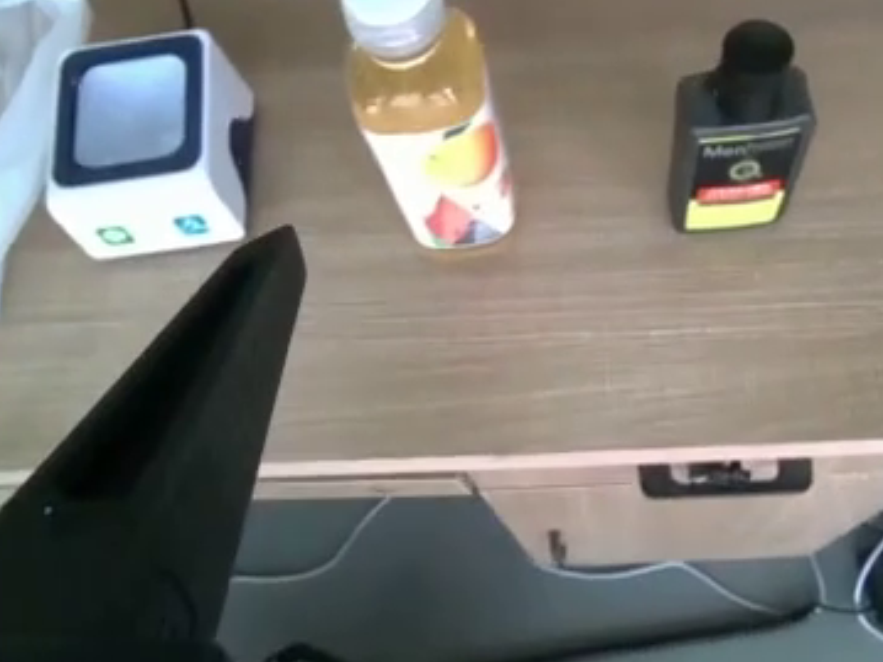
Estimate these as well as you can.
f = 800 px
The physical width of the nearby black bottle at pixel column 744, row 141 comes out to 62 mm.
